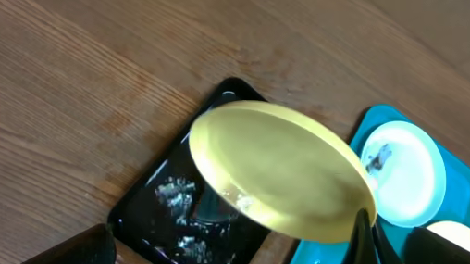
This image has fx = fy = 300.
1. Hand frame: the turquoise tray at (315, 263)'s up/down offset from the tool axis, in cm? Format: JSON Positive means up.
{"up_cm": -32.1}
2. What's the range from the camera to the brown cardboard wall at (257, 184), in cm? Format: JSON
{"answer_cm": null}
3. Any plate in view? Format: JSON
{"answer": true}
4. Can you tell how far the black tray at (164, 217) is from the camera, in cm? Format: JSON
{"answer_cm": 41.7}
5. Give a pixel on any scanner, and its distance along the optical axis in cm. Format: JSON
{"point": null, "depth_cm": null}
